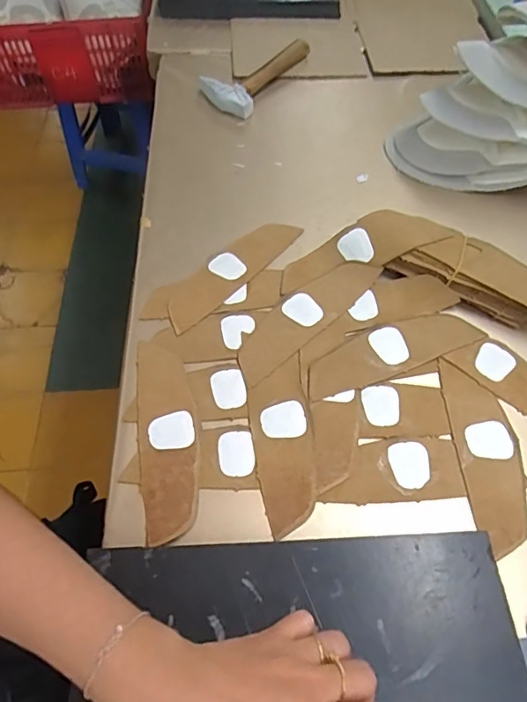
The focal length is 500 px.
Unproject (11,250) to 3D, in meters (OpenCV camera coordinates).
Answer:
(-0.728, -0.291, 1.419)

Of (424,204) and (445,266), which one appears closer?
(445,266)

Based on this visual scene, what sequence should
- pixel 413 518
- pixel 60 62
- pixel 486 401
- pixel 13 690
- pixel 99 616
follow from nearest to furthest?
pixel 99 616, pixel 13 690, pixel 413 518, pixel 486 401, pixel 60 62

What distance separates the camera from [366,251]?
1.729ft

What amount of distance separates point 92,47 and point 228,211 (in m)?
0.679

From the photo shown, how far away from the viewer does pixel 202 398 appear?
1.513 ft

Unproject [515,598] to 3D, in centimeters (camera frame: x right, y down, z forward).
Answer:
(18.9, 18.5, 38.5)

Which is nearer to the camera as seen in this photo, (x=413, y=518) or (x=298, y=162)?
(x=413, y=518)

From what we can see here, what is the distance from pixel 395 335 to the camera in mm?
496

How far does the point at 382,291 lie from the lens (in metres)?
0.520

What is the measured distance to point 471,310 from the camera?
1.684 ft

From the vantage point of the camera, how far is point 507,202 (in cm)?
60.0

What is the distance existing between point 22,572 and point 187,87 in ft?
2.151

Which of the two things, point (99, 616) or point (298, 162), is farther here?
point (298, 162)

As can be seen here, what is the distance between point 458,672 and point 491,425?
0.645 feet

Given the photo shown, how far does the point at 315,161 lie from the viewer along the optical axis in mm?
627

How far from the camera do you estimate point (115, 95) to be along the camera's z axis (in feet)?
3.673

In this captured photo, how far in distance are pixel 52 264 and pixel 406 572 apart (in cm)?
130.1

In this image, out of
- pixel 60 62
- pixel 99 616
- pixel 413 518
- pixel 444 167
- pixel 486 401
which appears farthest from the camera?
pixel 60 62

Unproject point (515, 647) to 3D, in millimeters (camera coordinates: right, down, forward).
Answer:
(172, 201, 351)

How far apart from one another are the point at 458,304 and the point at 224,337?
0.242 m

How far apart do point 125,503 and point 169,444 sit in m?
0.059

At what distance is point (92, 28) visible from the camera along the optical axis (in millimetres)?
953
